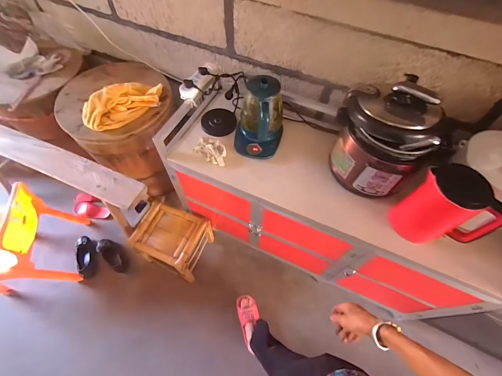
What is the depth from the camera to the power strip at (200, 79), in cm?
98.4
